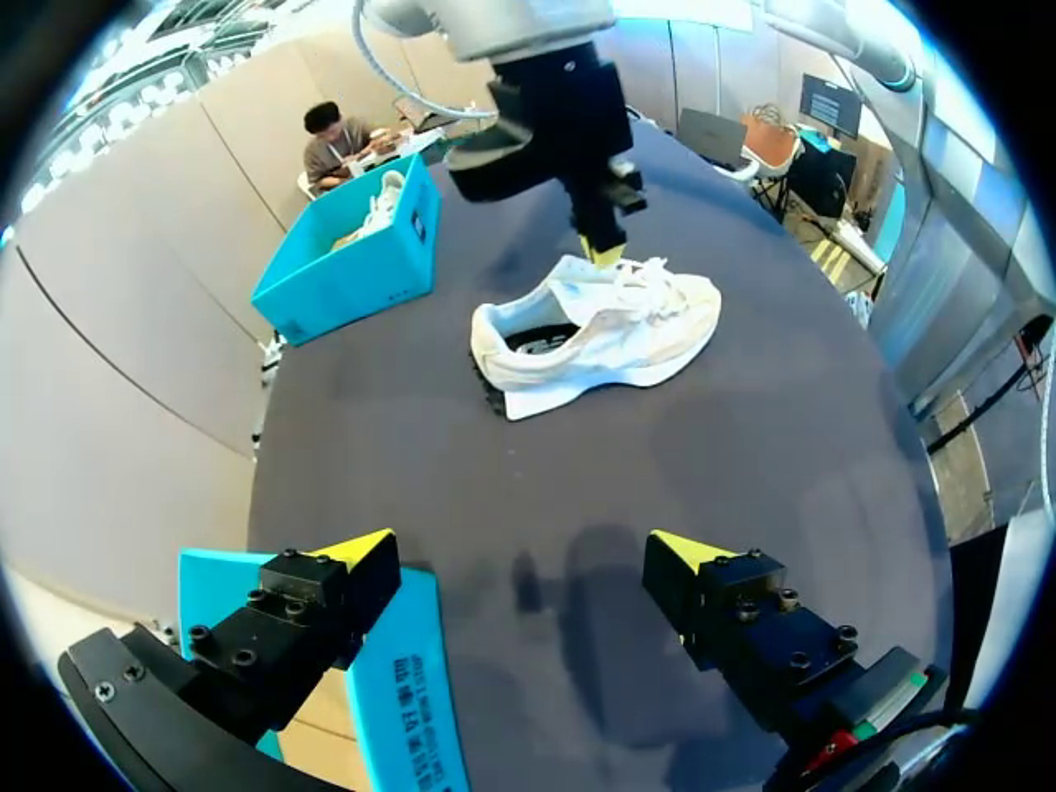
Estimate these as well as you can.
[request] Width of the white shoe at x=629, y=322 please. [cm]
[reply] It's about 12.9 centimetres across.
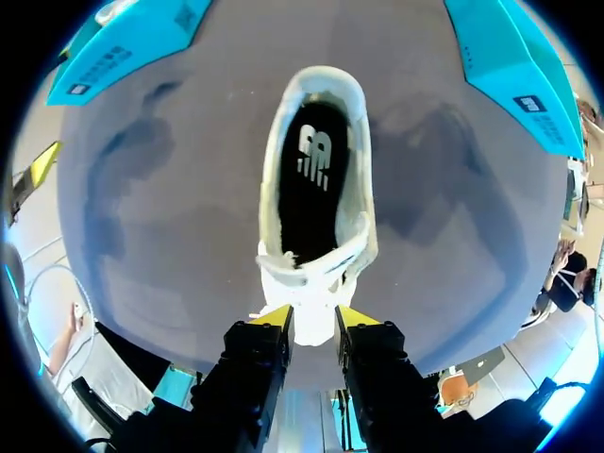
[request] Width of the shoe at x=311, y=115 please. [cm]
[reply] It's about 7.7 centimetres across.
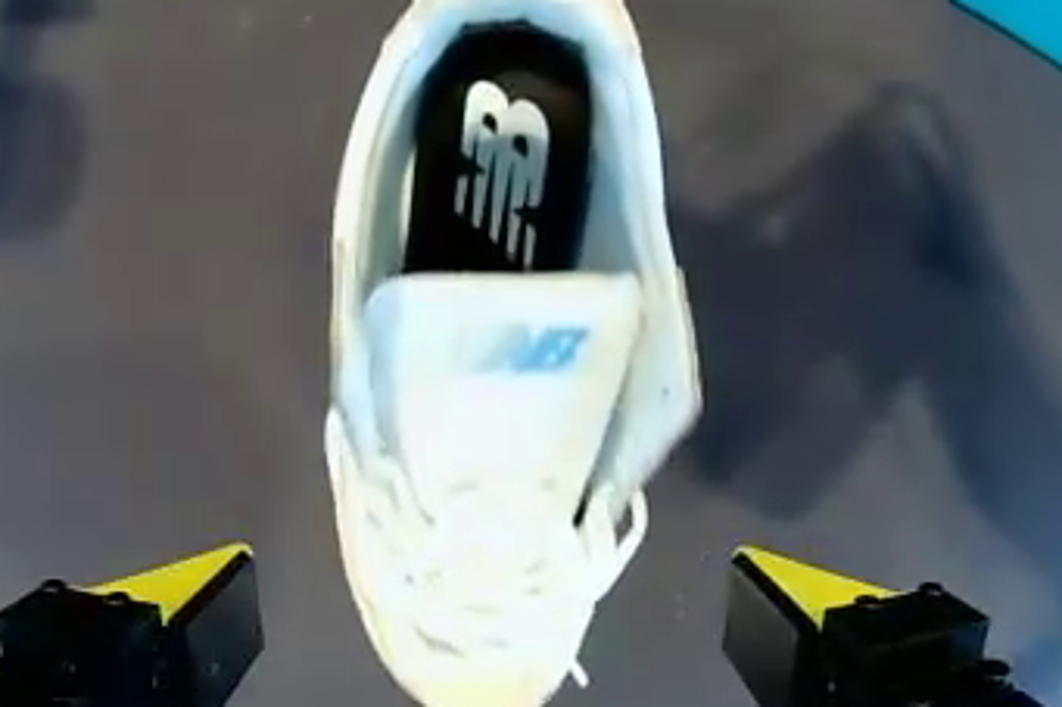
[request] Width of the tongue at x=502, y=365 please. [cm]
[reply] It's about 5.9 centimetres across.
